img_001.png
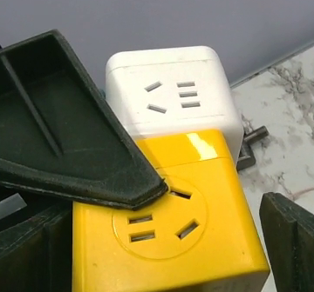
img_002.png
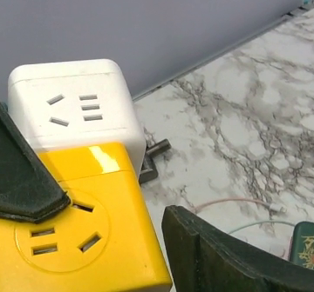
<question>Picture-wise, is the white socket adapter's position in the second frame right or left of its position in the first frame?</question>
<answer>left</answer>
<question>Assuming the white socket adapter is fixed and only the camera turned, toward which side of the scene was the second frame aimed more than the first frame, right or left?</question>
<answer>right</answer>
